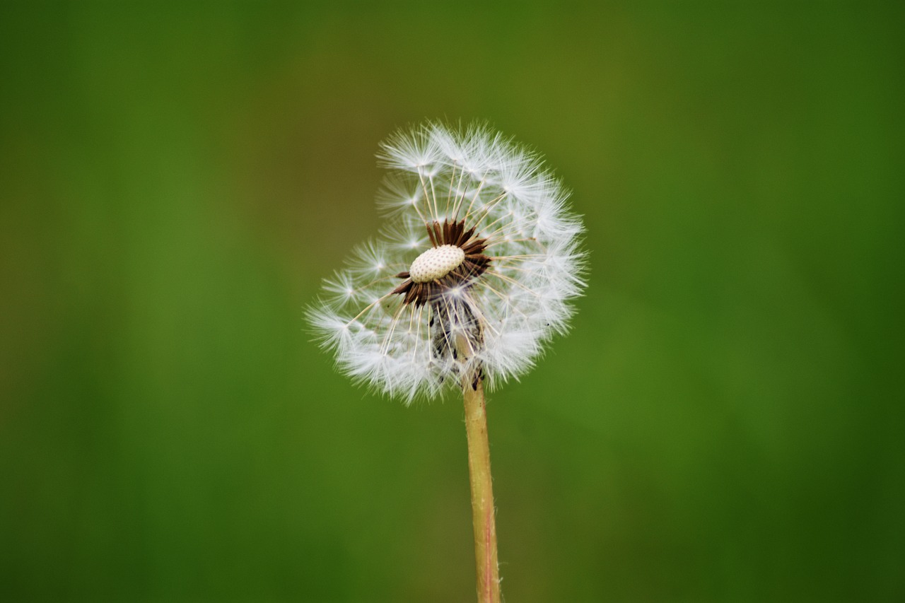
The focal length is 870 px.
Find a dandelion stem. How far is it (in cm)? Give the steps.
Position in the image: (481, 490)
Opposite edges: (474, 375), (490, 601)
Span in pixels = √((490 - 474)² + (601 - 375)²) = 227 px
Real span ≈ 3.6 cm
Depth = focal length · real span / span in pixels = 870 · 3.6 / 227 = 13.8 cm
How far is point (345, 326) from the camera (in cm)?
19.0
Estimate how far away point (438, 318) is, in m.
0.157
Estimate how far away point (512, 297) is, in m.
0.182
